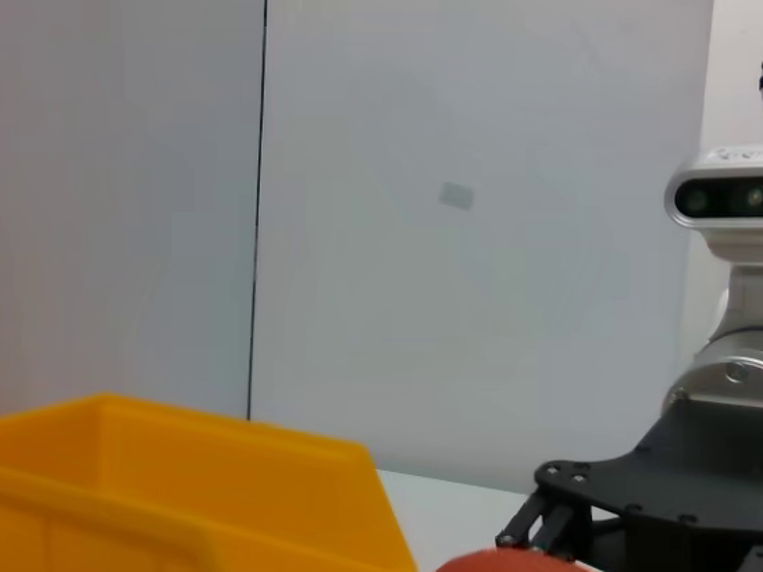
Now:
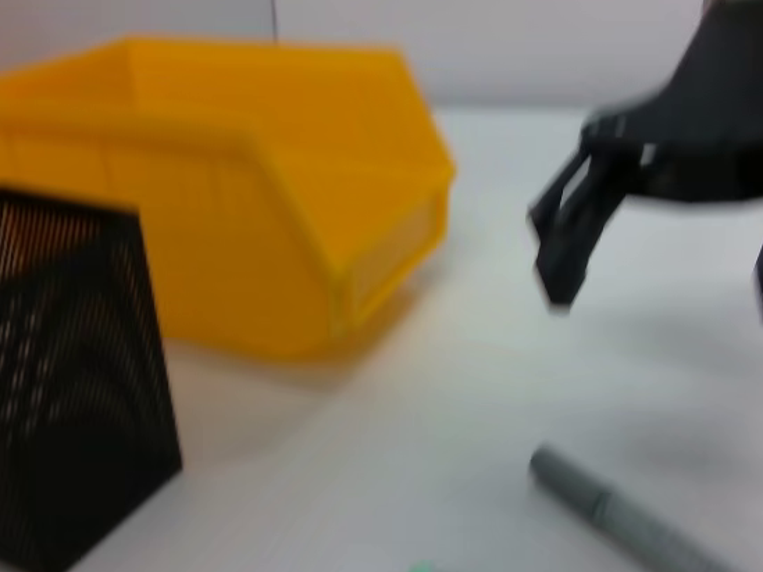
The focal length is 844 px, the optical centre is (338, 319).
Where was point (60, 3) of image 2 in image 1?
[43, 356]
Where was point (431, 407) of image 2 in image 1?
out of view
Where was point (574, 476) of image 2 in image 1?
out of view
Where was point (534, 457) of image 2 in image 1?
out of view
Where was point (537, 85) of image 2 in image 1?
[498, 464]
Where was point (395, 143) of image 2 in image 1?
[355, 536]
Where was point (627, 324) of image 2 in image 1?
out of view
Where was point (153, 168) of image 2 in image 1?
[97, 553]
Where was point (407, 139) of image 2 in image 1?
[369, 534]
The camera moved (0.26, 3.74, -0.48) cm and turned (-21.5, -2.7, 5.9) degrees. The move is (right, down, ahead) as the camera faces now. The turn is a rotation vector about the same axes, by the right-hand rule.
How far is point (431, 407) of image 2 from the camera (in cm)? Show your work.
Match in image 1: out of view, so can't triangulate
Depth ~ 37.8 cm
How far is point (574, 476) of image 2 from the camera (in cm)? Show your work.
Match in image 1: out of view, so can't triangulate
Depth ~ 31.0 cm
